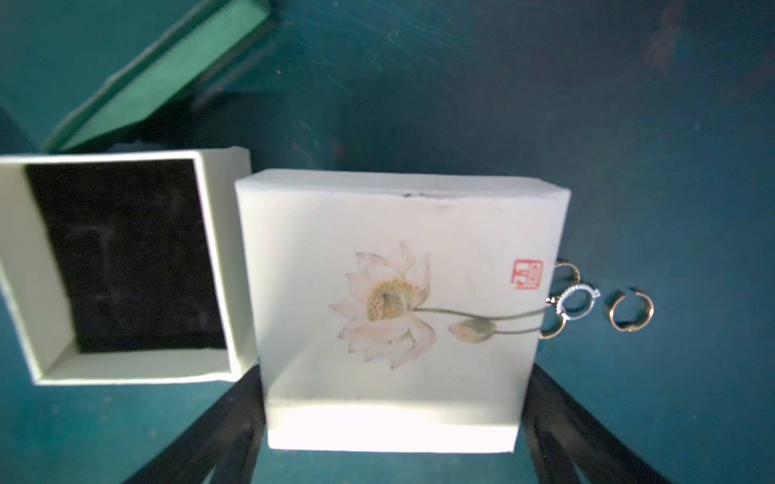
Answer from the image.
Relative to the gripper, the red seal is on the right.
From the camera's view, the lid is located, with respect to the hand, on the right.
The vertical direction in the image that takes the gripper away from the red seal is down.
best vertical move in the frame to get away from the lid: down
